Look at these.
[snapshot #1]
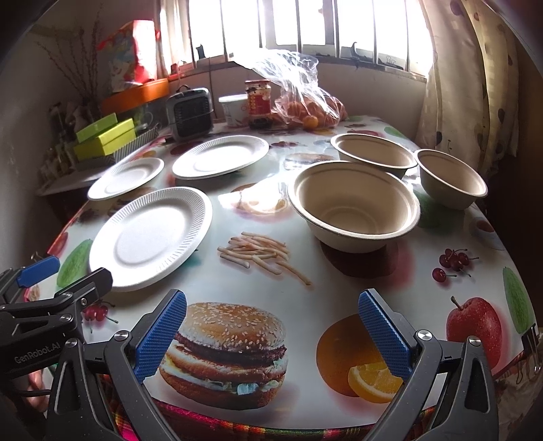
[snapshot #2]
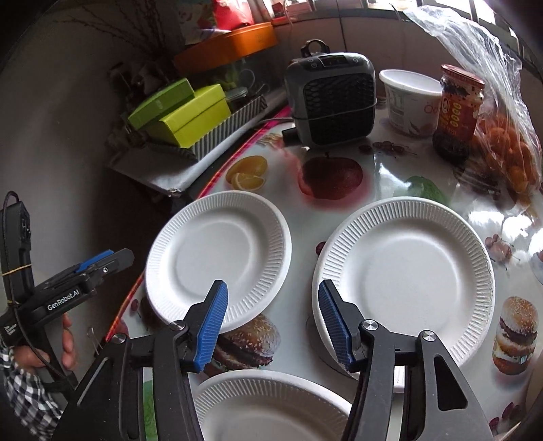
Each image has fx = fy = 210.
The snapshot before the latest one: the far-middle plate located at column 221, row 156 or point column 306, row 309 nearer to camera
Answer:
point column 306, row 309
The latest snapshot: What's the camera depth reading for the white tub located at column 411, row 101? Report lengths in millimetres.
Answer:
203
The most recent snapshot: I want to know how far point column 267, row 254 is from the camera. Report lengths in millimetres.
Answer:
208
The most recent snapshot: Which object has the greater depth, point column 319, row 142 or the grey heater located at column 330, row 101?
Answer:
point column 319, row 142
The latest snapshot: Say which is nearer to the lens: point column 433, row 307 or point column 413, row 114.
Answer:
point column 433, row 307
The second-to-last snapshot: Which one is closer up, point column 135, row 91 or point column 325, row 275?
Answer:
point column 325, row 275
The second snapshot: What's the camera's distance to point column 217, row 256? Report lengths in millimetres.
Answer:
224
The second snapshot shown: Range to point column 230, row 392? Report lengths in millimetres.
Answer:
121
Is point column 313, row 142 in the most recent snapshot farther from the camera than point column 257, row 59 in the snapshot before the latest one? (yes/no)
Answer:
no
